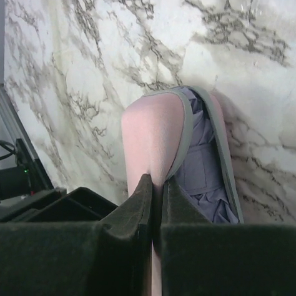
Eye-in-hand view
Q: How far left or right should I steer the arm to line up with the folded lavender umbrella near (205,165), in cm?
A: Close to 2.7 centimeters to the right.
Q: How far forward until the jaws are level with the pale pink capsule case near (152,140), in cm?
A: 0.6 centimeters ahead.
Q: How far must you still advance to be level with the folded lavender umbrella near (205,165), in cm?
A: I'd say 0.9 centimeters.
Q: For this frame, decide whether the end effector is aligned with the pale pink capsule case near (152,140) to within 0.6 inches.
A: nope
